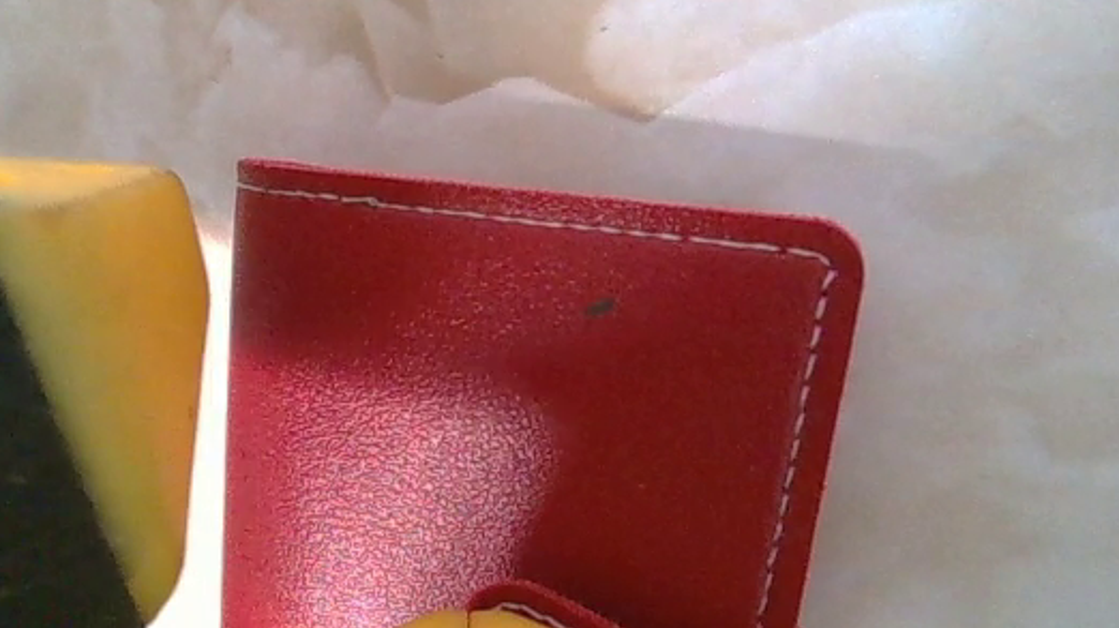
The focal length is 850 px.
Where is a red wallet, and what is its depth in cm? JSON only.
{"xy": [556, 404], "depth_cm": 8.8}
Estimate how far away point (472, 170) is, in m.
0.106
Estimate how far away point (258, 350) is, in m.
0.104
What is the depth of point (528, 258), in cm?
8.7
